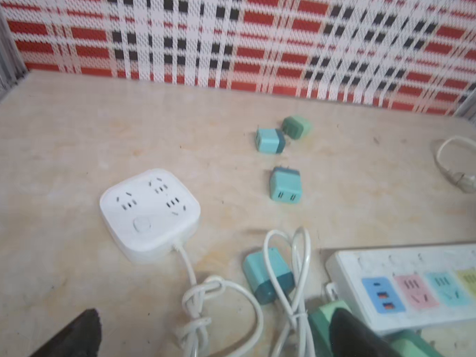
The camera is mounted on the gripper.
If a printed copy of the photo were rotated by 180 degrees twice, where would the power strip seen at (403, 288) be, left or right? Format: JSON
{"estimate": "right"}

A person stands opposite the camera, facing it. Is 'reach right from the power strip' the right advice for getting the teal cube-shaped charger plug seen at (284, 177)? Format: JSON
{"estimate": "yes"}

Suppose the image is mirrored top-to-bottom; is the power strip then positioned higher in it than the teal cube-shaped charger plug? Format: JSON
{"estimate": "yes"}

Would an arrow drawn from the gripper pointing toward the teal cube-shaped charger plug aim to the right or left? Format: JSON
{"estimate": "right"}

